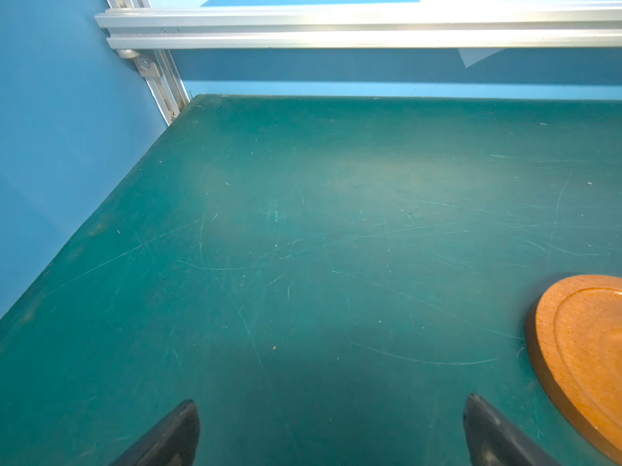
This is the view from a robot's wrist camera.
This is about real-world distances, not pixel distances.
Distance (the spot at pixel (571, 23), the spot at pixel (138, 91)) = 0.486 m
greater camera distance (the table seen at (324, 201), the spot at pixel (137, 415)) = the table seen at (324, 201)
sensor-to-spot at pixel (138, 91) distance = 0.374 m
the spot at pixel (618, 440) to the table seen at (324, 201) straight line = 0.220 m
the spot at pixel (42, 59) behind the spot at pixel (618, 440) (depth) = 0.174 m
